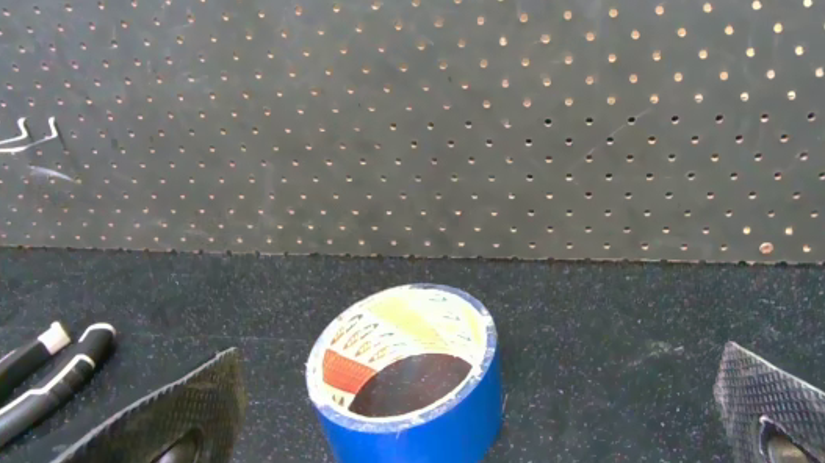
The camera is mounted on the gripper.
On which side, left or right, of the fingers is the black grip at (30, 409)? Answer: left
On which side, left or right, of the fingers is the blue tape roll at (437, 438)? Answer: left
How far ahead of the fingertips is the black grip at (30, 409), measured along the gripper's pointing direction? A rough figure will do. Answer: 12 cm
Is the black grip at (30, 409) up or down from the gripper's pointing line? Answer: down
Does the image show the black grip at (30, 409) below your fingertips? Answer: yes
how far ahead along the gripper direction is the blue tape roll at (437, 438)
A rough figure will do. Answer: 7 cm
